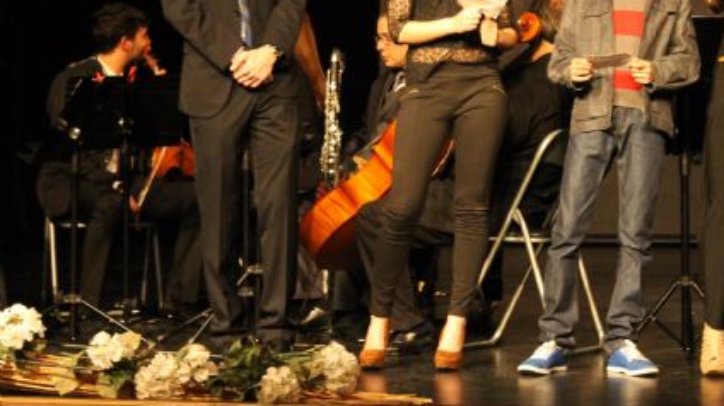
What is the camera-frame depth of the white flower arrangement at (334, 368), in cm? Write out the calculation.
Edge pixels: (307, 367), (360, 367)
Actual size across the view ≈ 13.5 cm
Size in the image = 360 − 307 = 53 px
Focal length ≈ 2670 px
Distance = focal length × actual size / size in the image = 2670 × 13.5 / 53 = 680.1 cm
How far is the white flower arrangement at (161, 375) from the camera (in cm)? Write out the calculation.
Edge pixels: (134, 381), (181, 381)
Actual size across the view ≈ 12.0 cm
Size in the image = 181 − 134 = 47 px
Distance = focal length × actual size / size in the image = 2670 × 12.0 / 47 = 681.7 cm
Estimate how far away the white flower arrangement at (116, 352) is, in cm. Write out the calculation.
Edge pixels: (85, 348), (140, 348)
Actual size across the view ≈ 14.1 cm
Size in the image = 140 − 85 = 55 px
Distance = focal length × actual size / size in the image = 2670 × 14.1 / 55 = 684.5 cm
